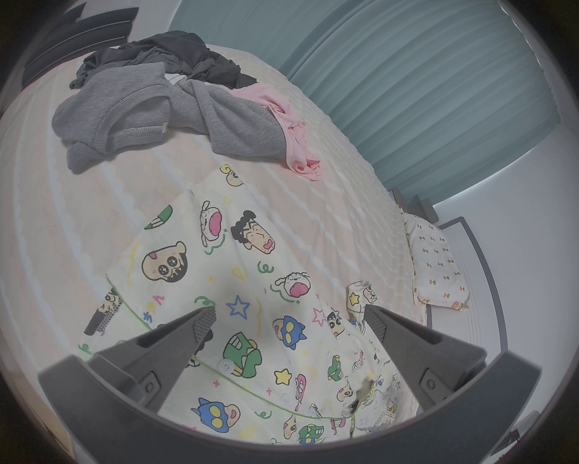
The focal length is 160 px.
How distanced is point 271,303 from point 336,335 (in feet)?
0.425

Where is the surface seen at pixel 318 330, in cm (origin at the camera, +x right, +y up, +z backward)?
(4.3, -14.4, -20.5)

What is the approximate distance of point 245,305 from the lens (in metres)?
0.162

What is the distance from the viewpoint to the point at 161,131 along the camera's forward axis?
0.160 metres

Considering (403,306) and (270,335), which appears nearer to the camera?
(270,335)

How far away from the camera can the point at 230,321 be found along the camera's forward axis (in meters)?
0.149

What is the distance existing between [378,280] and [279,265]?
344mm

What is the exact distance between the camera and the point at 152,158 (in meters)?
0.164

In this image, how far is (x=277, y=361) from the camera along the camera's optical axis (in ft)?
0.508

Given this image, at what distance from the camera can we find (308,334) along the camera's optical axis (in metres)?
0.198

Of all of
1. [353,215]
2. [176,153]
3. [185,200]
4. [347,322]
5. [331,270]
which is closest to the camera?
[185,200]

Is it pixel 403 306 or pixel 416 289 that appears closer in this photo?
pixel 403 306

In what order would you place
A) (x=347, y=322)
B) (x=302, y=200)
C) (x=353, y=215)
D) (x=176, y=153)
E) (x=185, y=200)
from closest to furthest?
(x=185, y=200) < (x=176, y=153) < (x=347, y=322) < (x=302, y=200) < (x=353, y=215)

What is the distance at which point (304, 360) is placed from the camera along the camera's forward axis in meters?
0.180

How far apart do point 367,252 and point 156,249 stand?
0.459m

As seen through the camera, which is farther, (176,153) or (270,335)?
(176,153)

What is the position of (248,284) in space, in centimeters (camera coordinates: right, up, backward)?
(-4.8, -6.0, -17.2)

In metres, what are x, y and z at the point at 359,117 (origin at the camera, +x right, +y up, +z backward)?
(0.528, 0.868, -0.957)

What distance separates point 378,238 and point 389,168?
3.333 feet

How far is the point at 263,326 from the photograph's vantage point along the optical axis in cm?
16.2

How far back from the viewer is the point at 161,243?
137 millimetres
